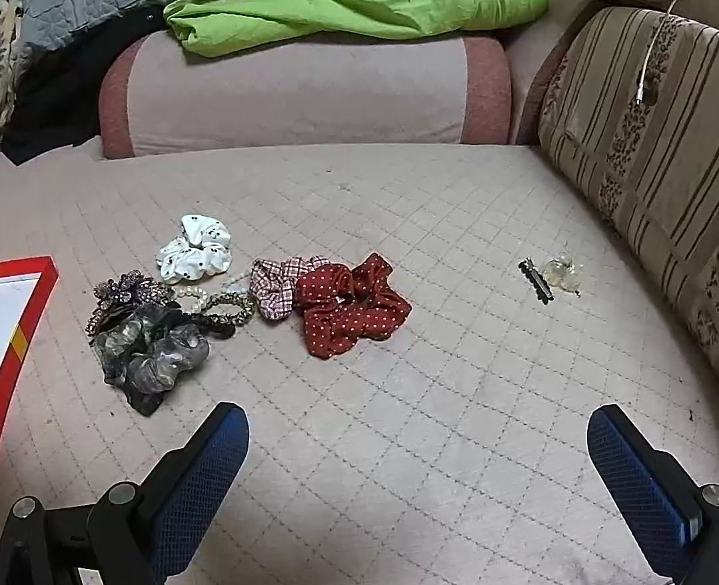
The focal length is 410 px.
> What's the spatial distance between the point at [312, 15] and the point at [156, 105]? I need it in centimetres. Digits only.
31
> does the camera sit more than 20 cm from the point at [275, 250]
Yes.
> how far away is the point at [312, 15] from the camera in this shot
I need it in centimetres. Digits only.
56
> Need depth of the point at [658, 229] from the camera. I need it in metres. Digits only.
0.38
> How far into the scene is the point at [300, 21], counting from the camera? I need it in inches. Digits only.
22
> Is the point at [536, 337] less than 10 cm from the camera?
No.
